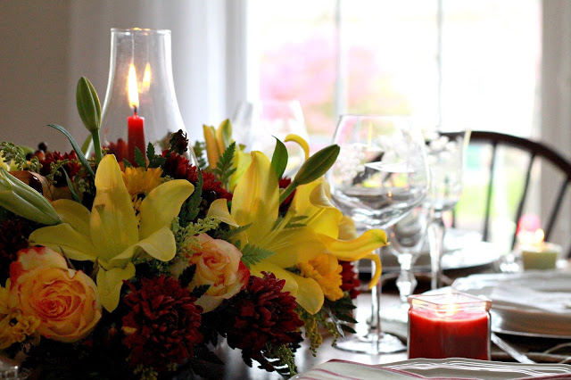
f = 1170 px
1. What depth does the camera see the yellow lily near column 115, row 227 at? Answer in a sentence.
The z-distance from the camera to the yellow lily near column 115, row 227 is 90.7 cm.
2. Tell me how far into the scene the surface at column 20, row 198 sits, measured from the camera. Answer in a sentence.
From the lens, the surface at column 20, row 198 is about 86.8 cm away.
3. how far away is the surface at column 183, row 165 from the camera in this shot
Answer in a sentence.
The range from the camera to the surface at column 183, row 165 is 94.0 cm.
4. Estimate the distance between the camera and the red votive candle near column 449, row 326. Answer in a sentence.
In camera coordinates, the red votive candle near column 449, row 326 has a depth of 103.5 cm.
